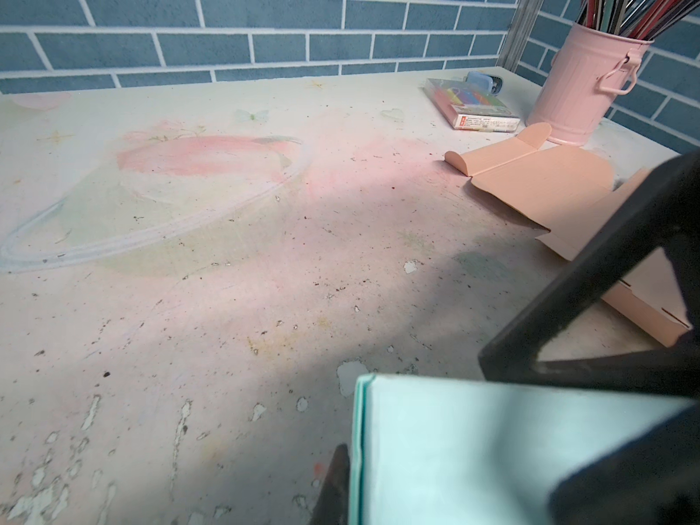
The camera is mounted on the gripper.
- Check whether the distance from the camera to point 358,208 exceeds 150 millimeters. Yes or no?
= Yes
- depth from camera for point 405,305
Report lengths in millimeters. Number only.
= 212
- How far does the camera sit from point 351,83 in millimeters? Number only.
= 512
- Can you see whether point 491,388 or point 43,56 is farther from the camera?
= point 43,56
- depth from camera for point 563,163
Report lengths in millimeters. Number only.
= 382
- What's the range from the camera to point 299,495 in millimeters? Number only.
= 132
